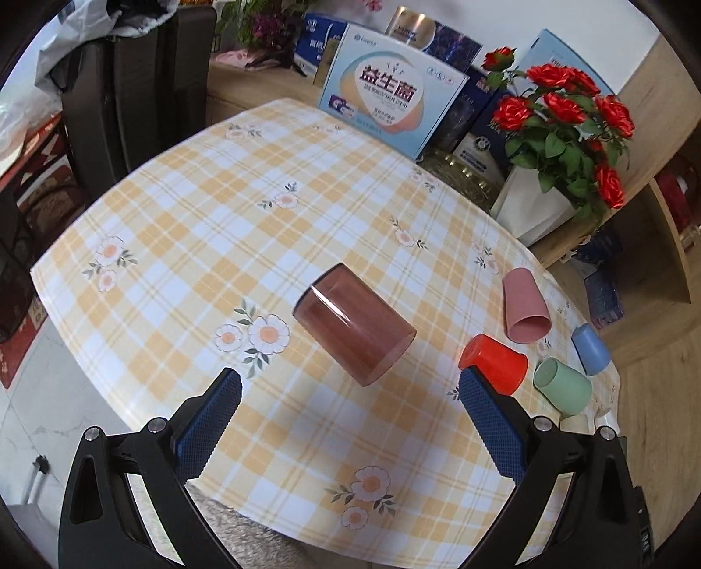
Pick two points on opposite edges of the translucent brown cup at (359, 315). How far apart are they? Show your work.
True span ~ 6.3 cm
Edges: (327, 351), (378, 296)
Span in the image = sqrt((378 - 327)**2 + (351 - 296)**2) = 75 px
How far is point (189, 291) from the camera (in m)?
0.233
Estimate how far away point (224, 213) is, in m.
0.287
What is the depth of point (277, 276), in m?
0.274
